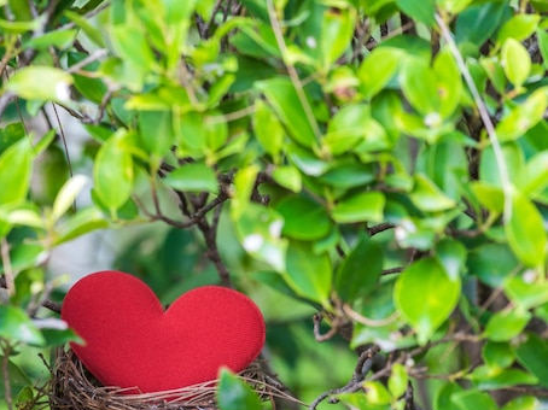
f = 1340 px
- For the heart shape and point x=27, y=86, which is farther from the camera?
Options: point x=27, y=86 | the heart shape
- the heart shape
- What's the depth of point x=373, y=305 in this frame?
Options: 5 inches | 43 inches | 21 inches | 11 inches
- 21 inches
- Tell me the distance between the camera and point x=316, y=251.
Options: 20 inches | 33 inches | 13 inches | 52 inches
- 20 inches
- For the log: distance between the heart shape near x=161, y=332 and point x=373, y=305?
Options: 3 inches | 6 inches
- 6 inches
- depth from camera for point x=379, y=404
Options: 42 inches | 21 inches | 11 inches | 81 inches
- 21 inches
